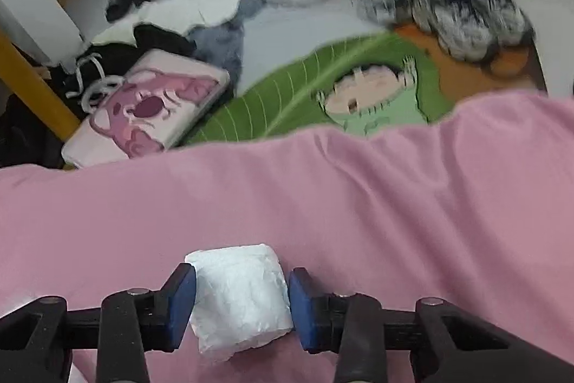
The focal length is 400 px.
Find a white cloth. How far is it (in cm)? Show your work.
Position in the image: (241, 310)
Opposite edges: (229, 248), (245, 349)
Span in the image = √((245 − 229)² + (349 − 248)²) = 102 px
Physical span ≈ 3.6 cm
Distance = focal length × physical span ÷ span in the image = 400 × 3.6 ÷ 102 = 14.1 cm
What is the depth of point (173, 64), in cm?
99.2
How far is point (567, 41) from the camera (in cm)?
68.0
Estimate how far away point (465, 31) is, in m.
0.710
